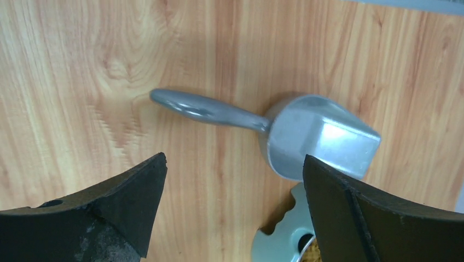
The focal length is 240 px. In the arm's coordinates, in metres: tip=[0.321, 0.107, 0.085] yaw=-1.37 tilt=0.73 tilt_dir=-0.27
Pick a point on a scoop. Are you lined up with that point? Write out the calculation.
Scoop: pixel (306, 125)
Spot straight below the gripper: (203, 132)
Gap right in the picture ≈ 0.096 m
Gap up in the picture ≈ 0.005 m
Picture right, in the arm's axes = (cos(yaw), sin(yaw)) = (cos(-1.37), sin(-1.37)) = (0.199, -0.980)
Picture up, in the arm's axes = (-sin(yaw), cos(yaw)) = (0.980, 0.199)
Move = gap right × picture right + gap up × picture up = 0.096 × (0.199, -0.980) + 0.005 × (0.980, 0.199) = (0.024, -0.093) m
Goal = tip + move = (0.321, 0.107) + (0.024, -0.093) = (0.345, 0.014) m
Distance to move = √(0.024² + (-0.093)²) = 0.096 m
Lined up (within 0.02 m)? 0.096 ≥ 0.02, so no
